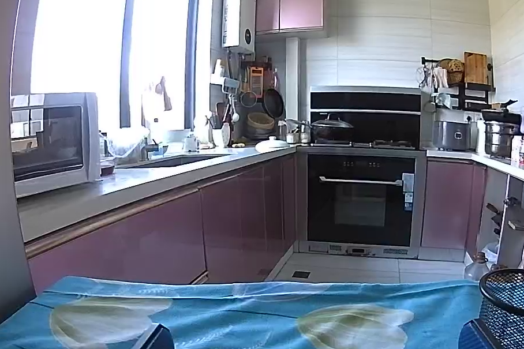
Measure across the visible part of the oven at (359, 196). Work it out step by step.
Physical size ≈ 75.6 cm
Edges: (357, 254), (362, 149)
Apparent size = √((362 - 357)² + (254 - 149)²) = 105 px
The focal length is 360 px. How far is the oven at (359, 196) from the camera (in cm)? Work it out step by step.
Depth = focal length · physical size / apparent size = 360 · 75.6 / 105 = 259.2 cm
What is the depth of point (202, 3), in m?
2.10
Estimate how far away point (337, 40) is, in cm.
271.4
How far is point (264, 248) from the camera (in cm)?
194.5
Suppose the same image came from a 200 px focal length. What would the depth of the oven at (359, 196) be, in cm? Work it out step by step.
Depth = focal length · physical size / apparent size = 200 · 75.6 / 105 = 144.0 cm
